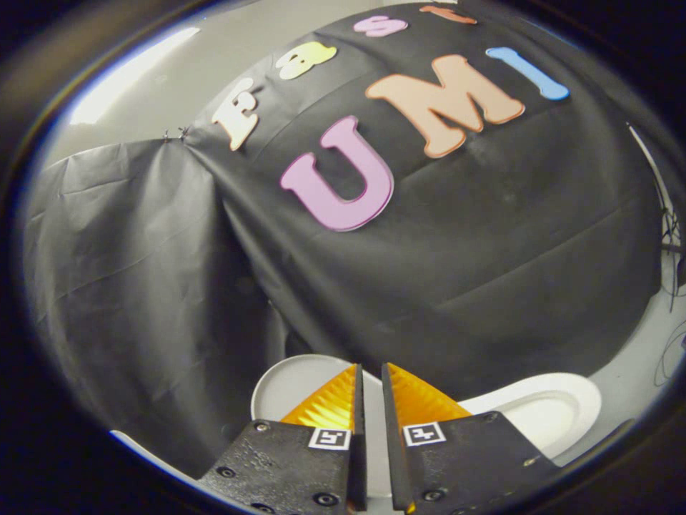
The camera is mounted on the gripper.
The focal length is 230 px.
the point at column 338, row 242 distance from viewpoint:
558 millimeters
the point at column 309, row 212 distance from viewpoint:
572 millimeters
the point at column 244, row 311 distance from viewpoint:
559 millimeters
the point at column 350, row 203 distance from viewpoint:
523 millimeters
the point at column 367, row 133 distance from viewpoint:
464 millimeters
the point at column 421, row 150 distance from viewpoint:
432 millimeters
